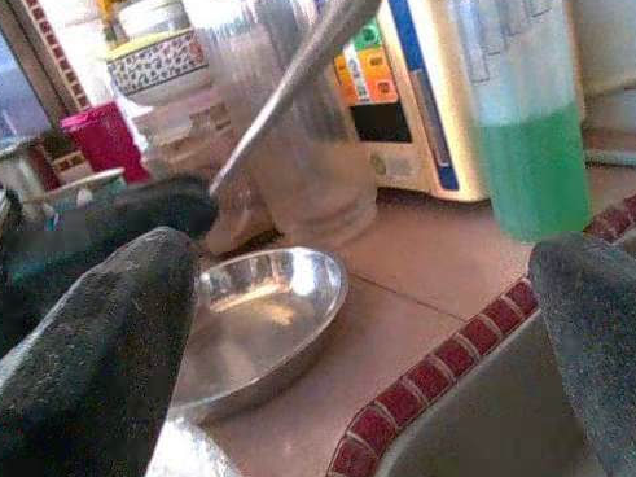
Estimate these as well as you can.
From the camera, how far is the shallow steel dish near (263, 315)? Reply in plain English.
The shallow steel dish near (263, 315) is at a depth of 36.6 cm.

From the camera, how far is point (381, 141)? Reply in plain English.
Point (381, 141) is at a depth of 40.9 cm.

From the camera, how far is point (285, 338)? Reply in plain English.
Point (285, 338) is at a depth of 32.9 cm.

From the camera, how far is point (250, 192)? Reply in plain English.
Point (250, 192) is at a depth of 46.2 cm.

